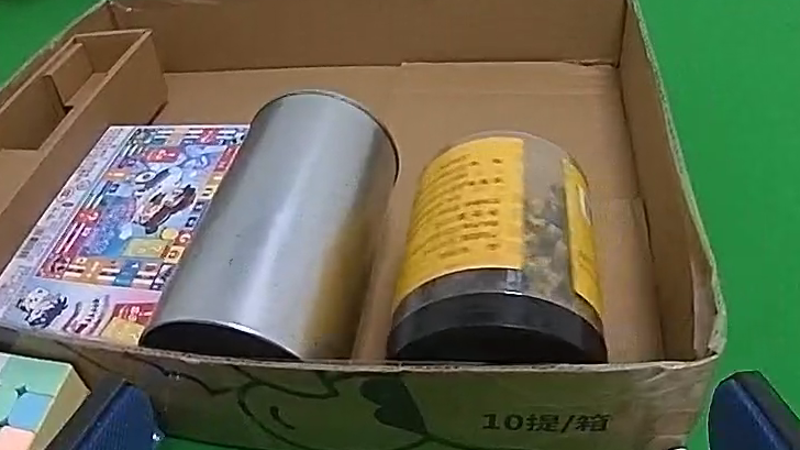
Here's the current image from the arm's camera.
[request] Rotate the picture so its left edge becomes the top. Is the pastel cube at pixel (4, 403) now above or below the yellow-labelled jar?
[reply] Above.
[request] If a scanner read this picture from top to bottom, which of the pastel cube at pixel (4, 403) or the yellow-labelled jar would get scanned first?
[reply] The yellow-labelled jar.
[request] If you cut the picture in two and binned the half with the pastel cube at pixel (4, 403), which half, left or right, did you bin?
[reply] Left.
